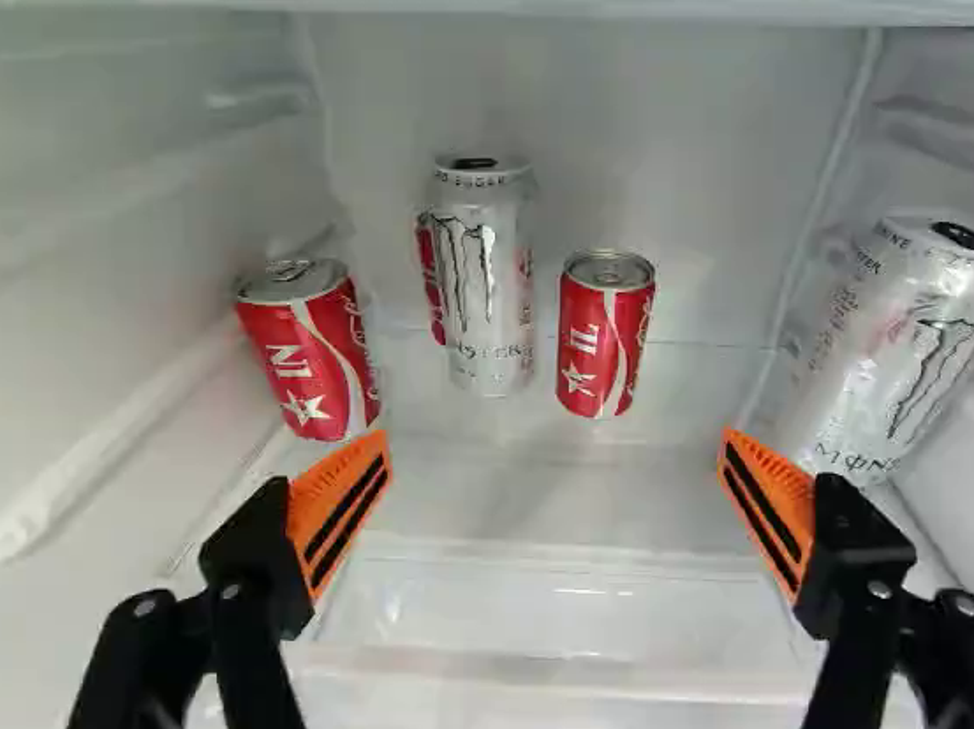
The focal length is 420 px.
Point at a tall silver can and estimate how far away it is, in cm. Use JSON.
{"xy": [481, 194], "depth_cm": 22.0}
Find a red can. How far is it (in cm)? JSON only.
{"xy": [606, 282], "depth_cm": 23.9}
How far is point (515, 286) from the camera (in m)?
0.254
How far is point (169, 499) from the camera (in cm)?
20.0
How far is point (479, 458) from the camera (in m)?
0.451
